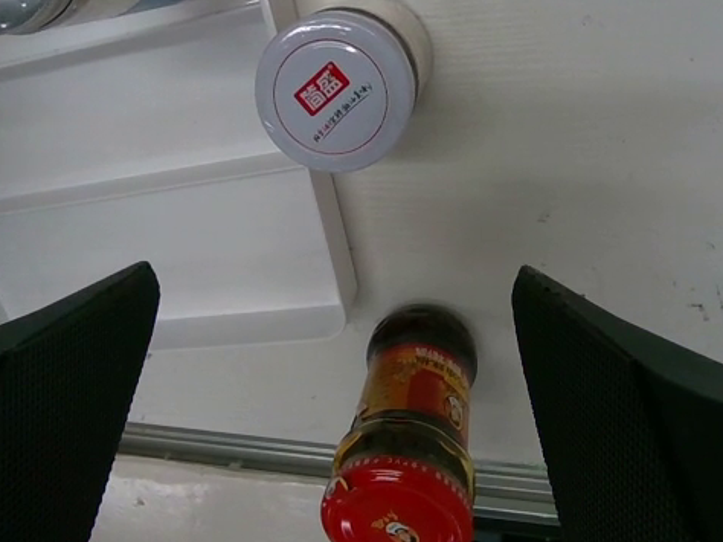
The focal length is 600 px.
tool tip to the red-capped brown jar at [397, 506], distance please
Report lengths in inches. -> 5.8
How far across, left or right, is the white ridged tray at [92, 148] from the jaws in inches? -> left 6.1
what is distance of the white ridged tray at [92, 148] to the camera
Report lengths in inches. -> 14.1
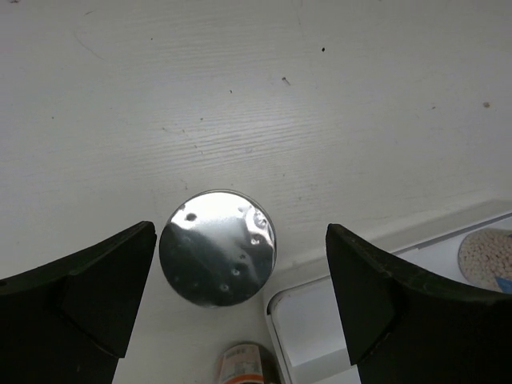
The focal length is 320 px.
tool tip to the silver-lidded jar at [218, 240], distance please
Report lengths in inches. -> 0.4
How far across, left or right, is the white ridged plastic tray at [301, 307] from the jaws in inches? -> right 2.1
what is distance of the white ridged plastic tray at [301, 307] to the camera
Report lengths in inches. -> 11.6
